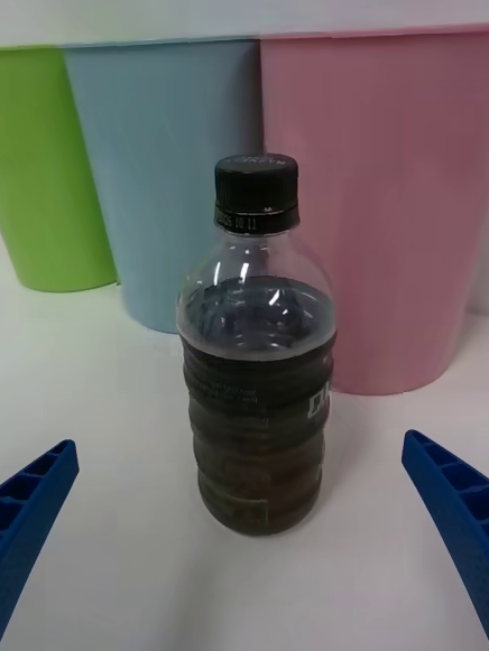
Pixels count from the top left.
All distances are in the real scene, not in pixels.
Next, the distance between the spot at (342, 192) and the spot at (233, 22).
Close to 24.2 cm.
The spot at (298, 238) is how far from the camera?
Looks like 27.8 cm.
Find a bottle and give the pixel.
(258, 349)
